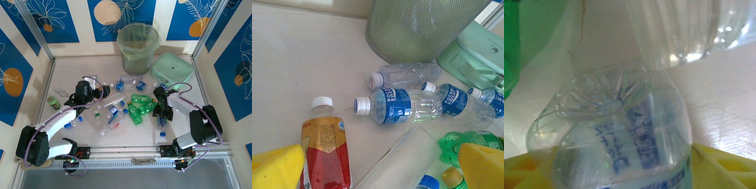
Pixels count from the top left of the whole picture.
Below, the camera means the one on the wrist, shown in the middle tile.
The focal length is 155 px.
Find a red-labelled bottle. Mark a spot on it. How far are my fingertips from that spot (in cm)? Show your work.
Where the fingertips would meet: at (380, 151), depth ≈ 9.4 cm
Red-labelled bottle: at (327, 157), depth ≈ 17.7 cm
Ahead = object depth − fingertip depth = 17.7 − 9.4 = 8.3 cm
Right of the fingertips ≈ -6.0 cm
Down from the fingertips ≈ 3.8 cm
Distance = √(ahead² + right² + down²) = √(8.3² + (-6.0)² + 3.8²) = 10.9 cm
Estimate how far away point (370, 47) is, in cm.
39.6
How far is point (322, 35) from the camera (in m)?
0.36
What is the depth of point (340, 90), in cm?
30.0
